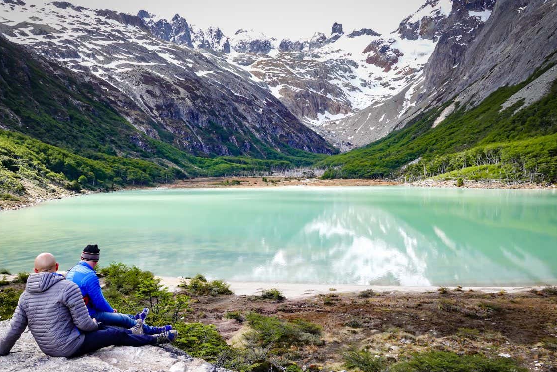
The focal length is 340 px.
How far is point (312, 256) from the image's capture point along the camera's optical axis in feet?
94.1

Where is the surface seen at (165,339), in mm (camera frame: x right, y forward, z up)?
(-2423, 7300, -3308)

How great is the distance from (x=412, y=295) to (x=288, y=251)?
13.6 metres

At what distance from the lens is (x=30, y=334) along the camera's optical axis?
7250 mm

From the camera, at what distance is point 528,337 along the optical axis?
38.6ft

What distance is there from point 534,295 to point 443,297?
4.44 meters

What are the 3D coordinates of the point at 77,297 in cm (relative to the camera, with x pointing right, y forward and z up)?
(-353, 593, -197)

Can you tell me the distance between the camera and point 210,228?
4234 cm

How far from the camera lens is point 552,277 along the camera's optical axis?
2172cm

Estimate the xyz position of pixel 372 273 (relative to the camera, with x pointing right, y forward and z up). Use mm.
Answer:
(6595, 24283, -6159)

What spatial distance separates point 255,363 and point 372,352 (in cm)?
461

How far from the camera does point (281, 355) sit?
1059 cm

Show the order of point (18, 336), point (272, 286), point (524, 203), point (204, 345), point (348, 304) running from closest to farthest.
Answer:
point (18, 336), point (204, 345), point (348, 304), point (272, 286), point (524, 203)

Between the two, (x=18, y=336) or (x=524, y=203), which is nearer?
(x=18, y=336)

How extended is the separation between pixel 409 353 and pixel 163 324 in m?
7.50

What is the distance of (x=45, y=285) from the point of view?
19.3 ft

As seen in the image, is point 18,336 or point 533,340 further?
point 533,340

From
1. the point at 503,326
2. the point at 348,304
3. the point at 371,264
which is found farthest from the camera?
the point at 371,264

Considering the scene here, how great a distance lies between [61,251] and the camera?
2985 centimetres

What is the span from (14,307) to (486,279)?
24.3m

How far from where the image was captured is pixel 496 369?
921cm

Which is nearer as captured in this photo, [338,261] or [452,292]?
[452,292]

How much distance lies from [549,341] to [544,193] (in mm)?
86927
